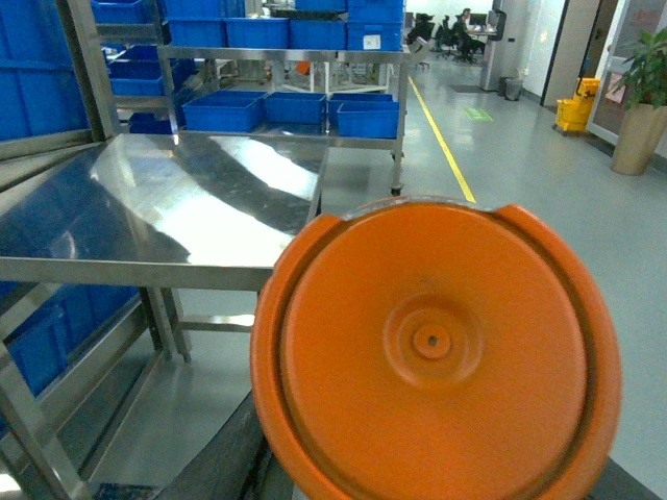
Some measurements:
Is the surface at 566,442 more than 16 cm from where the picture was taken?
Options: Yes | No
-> No
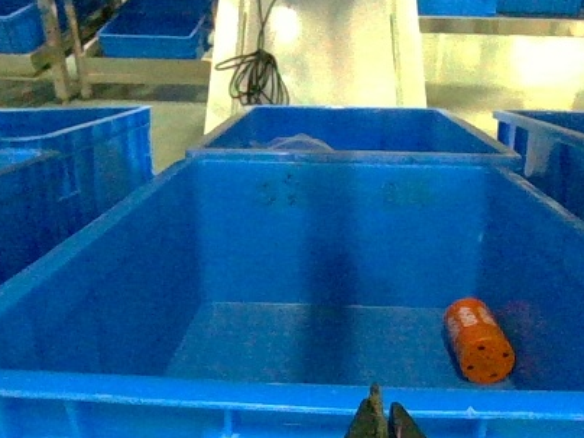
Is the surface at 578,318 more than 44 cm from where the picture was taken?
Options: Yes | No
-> No
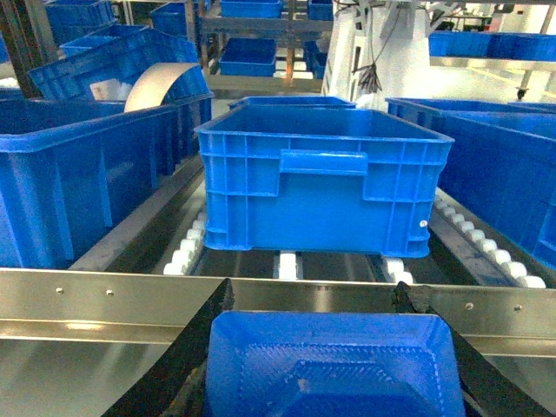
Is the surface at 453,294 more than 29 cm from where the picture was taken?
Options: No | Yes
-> Yes
